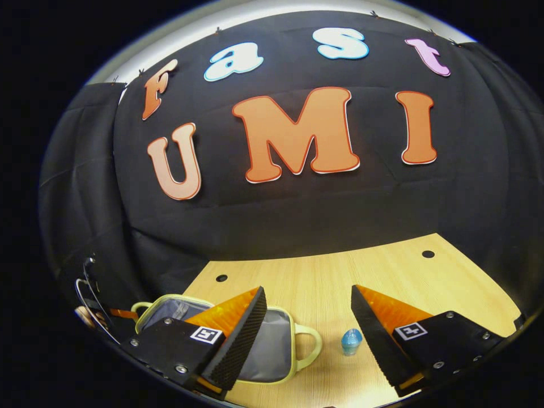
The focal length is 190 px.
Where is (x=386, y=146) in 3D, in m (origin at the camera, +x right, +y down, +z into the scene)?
(0.356, -0.215, 0.472)

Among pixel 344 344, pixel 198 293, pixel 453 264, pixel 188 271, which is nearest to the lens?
pixel 344 344

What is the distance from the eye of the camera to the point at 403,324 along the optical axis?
0.197 ft

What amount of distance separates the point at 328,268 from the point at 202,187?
0.584 metres

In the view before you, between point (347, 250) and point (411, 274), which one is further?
point (347, 250)

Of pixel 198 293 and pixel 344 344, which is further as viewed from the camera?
pixel 198 293

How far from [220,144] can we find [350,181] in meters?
0.456

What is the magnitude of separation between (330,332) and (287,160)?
57.8cm

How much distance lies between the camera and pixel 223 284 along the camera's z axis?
66.6 centimetres

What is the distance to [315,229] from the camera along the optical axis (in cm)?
65.7

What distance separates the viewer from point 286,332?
35.1 centimetres

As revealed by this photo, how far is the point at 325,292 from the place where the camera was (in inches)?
19.82

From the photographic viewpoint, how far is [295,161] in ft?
1.811

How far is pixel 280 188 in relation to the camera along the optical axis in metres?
0.606

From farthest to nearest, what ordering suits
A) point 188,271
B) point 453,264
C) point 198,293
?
point 188,271 → point 198,293 → point 453,264

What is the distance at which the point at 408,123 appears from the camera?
1.368ft

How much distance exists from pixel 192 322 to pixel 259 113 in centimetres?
57.7

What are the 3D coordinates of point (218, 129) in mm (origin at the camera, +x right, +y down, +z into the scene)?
(-189, -280, 550)

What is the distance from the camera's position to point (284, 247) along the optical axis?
0.721m

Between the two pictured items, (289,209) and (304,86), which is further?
(289,209)

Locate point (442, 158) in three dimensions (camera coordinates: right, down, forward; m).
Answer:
(0.612, -0.204, 0.428)

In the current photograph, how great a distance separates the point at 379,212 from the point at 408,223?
0.157 m

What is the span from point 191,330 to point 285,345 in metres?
0.389
